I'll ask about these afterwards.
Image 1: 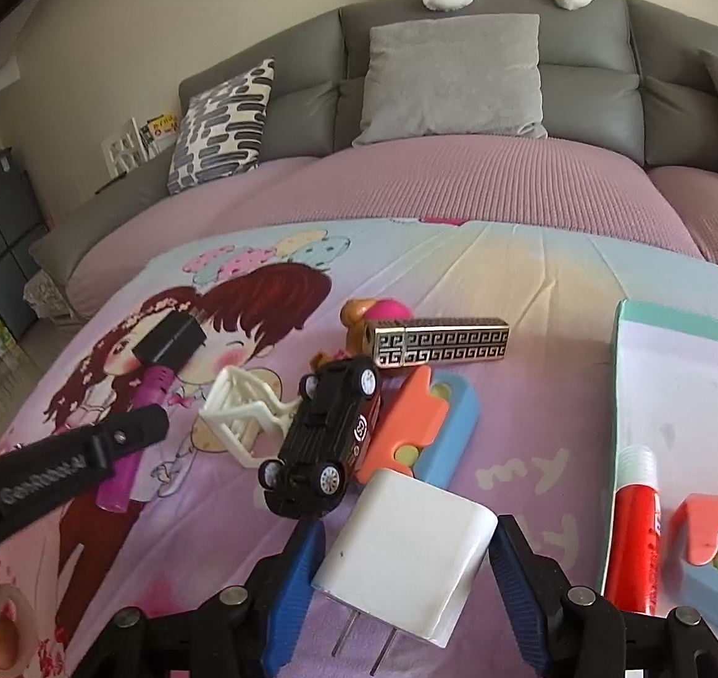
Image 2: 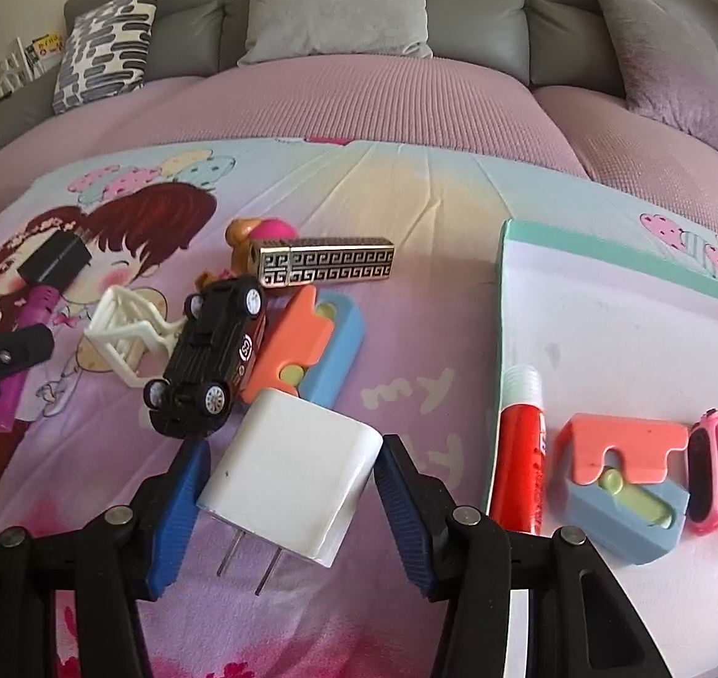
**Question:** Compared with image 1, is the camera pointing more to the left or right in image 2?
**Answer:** Right

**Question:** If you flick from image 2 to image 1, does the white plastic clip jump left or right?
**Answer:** Right

